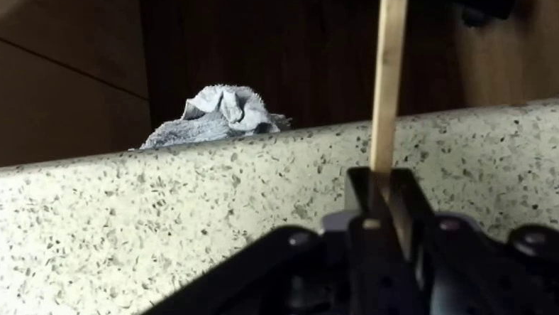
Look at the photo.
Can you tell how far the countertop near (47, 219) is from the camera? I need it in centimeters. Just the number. 31.6
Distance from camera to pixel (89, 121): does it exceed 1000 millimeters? no
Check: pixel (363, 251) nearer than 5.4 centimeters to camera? no
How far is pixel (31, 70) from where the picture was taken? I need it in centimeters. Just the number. 67.5
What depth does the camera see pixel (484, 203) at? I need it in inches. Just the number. 11.1
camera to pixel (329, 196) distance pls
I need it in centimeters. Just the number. 29.4
